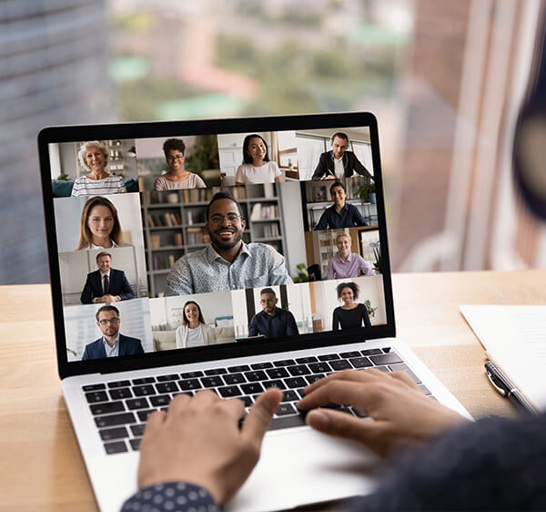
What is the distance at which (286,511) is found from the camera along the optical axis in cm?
46

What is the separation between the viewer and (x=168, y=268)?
0.67 m

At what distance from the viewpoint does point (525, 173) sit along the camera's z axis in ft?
7.43

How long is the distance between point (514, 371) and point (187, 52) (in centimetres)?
163

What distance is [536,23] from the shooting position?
220cm

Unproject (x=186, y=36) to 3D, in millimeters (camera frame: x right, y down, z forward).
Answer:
(-290, -730, 1941)

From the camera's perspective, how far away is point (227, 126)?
28.0 inches

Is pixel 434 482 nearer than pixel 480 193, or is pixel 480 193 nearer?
pixel 434 482

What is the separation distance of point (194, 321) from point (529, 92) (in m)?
1.95

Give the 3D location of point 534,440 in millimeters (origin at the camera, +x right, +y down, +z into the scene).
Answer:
(105, 74, 235)

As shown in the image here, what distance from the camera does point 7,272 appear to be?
141 cm

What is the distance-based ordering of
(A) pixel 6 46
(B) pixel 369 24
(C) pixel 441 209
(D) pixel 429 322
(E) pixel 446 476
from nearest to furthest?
(E) pixel 446 476, (D) pixel 429 322, (A) pixel 6 46, (B) pixel 369 24, (C) pixel 441 209

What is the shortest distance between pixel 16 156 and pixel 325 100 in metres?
1.17

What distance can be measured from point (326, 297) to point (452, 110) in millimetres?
1901

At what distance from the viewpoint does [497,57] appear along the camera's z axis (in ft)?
7.47

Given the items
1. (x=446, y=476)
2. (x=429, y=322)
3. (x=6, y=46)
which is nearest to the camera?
(x=446, y=476)

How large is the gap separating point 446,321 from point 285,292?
0.29 meters

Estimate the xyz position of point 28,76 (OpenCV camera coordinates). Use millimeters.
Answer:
(-569, -416, 1356)

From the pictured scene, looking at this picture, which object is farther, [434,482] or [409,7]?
[409,7]

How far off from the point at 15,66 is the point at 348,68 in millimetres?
1284

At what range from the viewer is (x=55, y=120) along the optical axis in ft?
4.64

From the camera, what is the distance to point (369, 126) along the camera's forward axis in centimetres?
75

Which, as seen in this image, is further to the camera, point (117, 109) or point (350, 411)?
point (117, 109)
